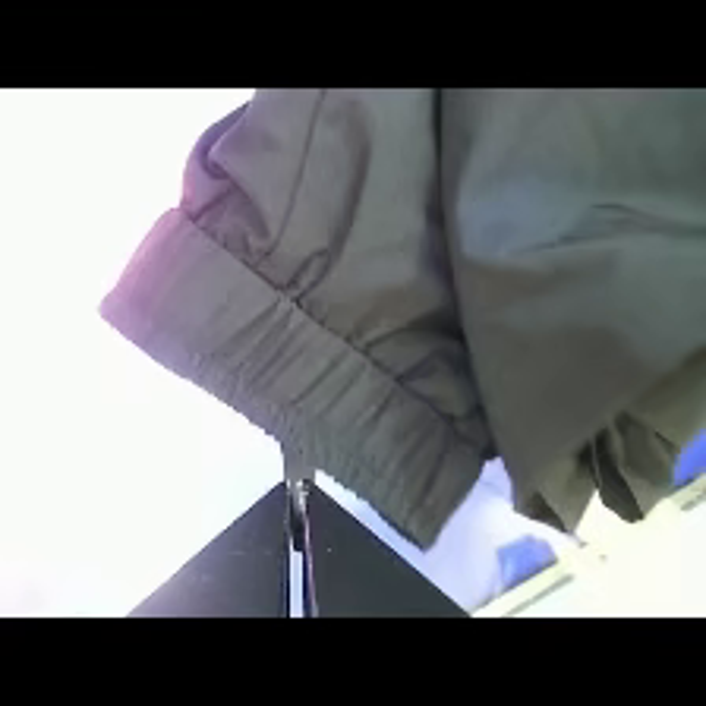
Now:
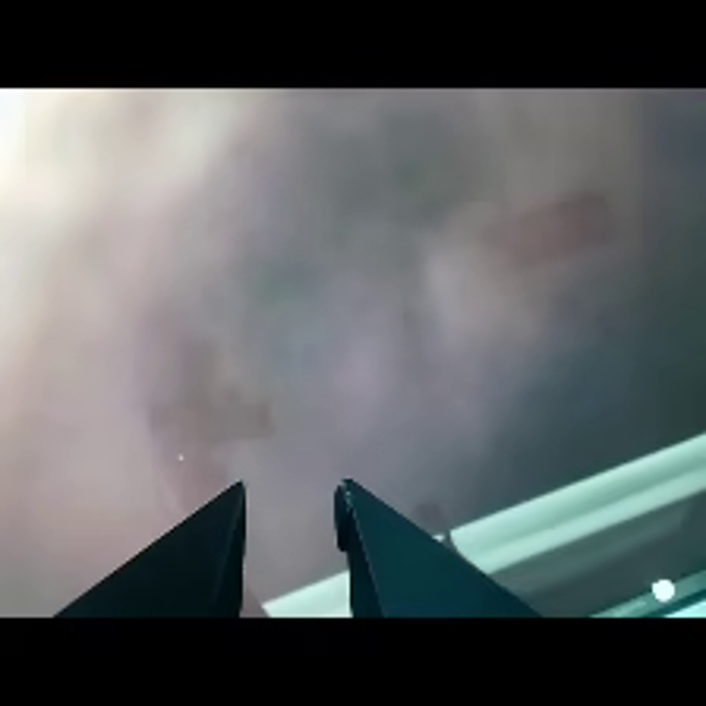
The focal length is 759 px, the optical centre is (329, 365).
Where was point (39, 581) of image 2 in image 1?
out of view
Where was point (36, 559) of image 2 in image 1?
out of view
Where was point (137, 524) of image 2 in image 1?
out of view
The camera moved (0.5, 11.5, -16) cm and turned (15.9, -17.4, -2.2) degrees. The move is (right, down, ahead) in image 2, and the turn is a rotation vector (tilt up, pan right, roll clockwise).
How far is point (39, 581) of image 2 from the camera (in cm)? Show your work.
Same point in image 1: out of view, so can't triangulate
Depth ≈ 45.2 cm
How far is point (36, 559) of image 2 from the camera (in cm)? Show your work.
Same point in image 1: out of view, so can't triangulate
Depth ≈ 45.1 cm
